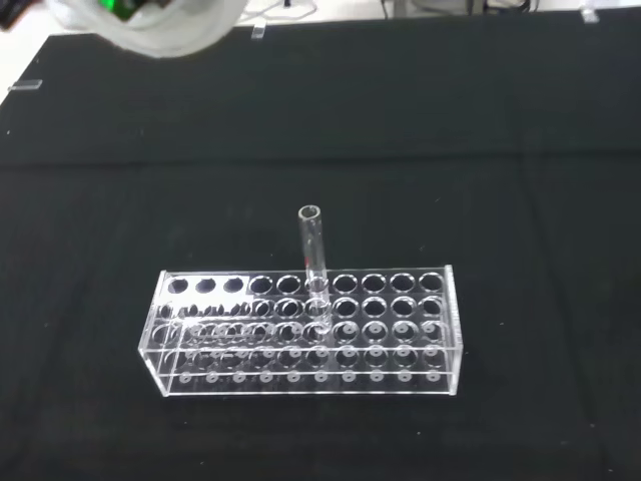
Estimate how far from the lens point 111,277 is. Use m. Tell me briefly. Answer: Point 111,277 lies at roughly 0.626 metres from the camera.
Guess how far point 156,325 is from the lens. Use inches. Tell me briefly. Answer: Seen from the camera, point 156,325 lies at a depth of 19.7 inches.
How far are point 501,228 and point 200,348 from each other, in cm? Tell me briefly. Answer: The 3D distance between point 501,228 and point 200,348 comes to 32.7 centimetres.
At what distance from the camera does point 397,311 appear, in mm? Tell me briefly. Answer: The estimated depth of point 397,311 from the camera is 549 millimetres.
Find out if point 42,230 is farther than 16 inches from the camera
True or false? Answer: true
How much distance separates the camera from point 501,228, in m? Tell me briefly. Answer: Point 501,228 sits 0.639 metres from the camera.
